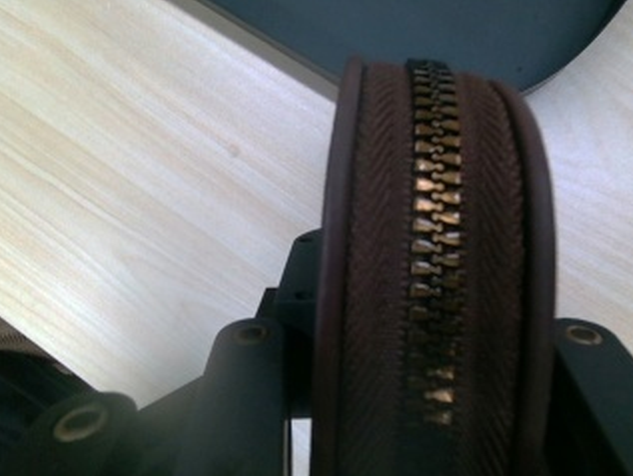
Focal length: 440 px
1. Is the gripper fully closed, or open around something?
Open around something
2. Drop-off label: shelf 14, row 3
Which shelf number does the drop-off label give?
The label gives shelf 14.
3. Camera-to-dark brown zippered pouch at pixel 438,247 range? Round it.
It's about 0.06 metres away.
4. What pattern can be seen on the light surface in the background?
Wood grain
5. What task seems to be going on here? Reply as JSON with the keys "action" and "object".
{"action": "holding or picking up", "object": "brown zippered case"}
